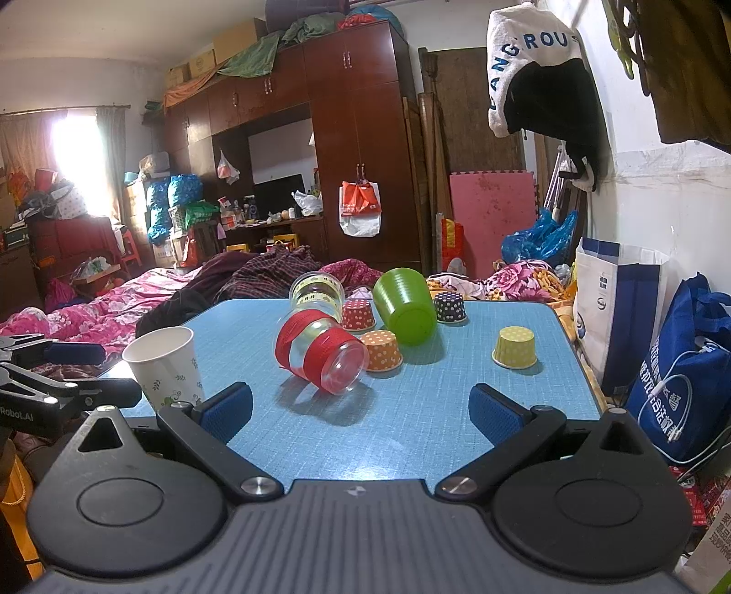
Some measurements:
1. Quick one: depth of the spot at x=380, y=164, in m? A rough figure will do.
About 2.4 m.
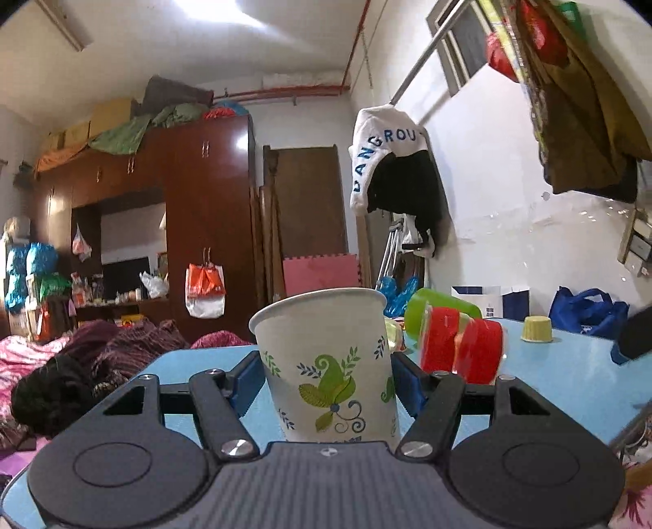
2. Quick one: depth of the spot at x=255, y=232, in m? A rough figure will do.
About 2.4 m.
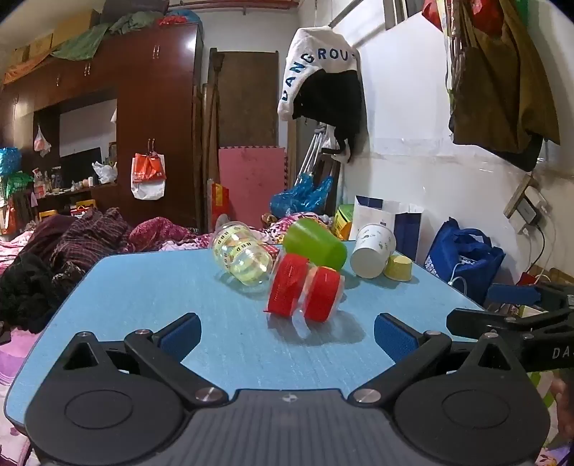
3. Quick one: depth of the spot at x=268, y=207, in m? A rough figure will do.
About 2.9 m.
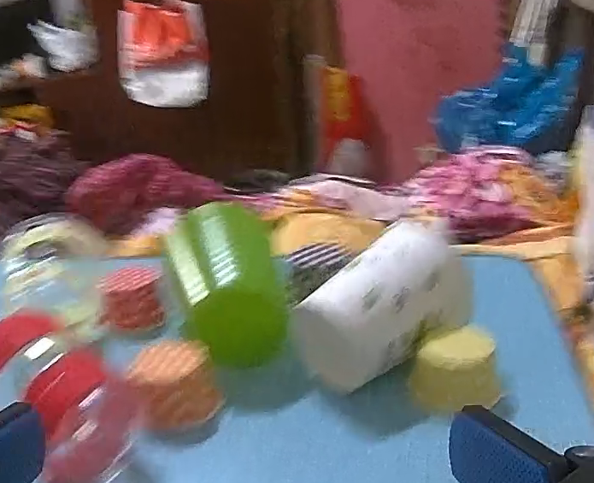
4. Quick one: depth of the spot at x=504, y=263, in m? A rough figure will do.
About 0.4 m.
